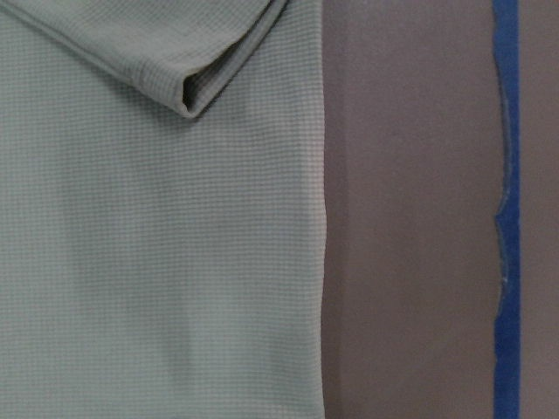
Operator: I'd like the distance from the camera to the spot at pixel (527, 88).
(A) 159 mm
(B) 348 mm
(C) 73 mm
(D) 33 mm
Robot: (A)
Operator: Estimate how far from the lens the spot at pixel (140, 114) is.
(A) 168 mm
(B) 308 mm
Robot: (A)
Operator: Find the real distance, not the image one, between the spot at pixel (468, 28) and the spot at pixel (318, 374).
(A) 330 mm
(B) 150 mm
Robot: (B)
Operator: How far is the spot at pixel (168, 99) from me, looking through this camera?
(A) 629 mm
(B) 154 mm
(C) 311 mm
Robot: (B)
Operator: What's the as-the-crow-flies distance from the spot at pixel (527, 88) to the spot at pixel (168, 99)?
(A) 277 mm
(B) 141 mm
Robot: (B)
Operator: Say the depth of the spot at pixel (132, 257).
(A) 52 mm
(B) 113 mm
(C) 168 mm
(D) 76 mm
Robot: (C)
